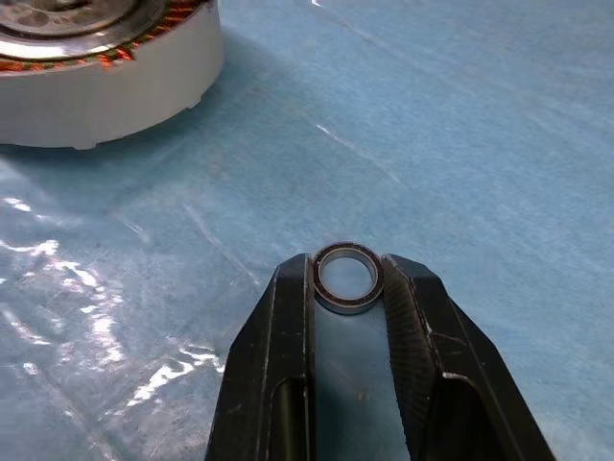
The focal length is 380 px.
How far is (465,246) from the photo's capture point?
0.12 metres

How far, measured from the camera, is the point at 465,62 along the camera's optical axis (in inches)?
6.50

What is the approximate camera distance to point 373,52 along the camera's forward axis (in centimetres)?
16.5

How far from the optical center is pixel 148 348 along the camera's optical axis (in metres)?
0.10

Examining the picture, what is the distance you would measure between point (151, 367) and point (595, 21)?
0.823 ft

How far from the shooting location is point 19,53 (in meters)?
0.10

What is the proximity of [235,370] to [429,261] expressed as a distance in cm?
7.1

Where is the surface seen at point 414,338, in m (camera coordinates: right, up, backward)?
(0.021, -0.020, -0.071)

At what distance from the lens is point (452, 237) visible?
0.12 m

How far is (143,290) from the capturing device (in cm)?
10.4

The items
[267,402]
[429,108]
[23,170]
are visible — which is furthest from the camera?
[429,108]

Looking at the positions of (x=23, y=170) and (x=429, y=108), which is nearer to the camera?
(x=23, y=170)

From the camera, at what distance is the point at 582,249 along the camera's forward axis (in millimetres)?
118

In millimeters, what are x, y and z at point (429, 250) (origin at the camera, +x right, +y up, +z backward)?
(38, -5, -115)

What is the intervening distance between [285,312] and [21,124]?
3.78 inches

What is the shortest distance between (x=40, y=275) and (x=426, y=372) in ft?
0.34

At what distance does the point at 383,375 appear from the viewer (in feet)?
0.31

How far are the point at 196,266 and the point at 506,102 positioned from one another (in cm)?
13.7

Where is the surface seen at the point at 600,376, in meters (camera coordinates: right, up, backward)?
(0.076, -0.037, -0.097)

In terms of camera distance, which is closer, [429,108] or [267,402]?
[267,402]

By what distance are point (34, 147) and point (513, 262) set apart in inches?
6.21

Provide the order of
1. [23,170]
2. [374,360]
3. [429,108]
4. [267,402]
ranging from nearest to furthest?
[267,402] < [374,360] < [23,170] < [429,108]

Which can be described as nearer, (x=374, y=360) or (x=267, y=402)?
(x=267, y=402)
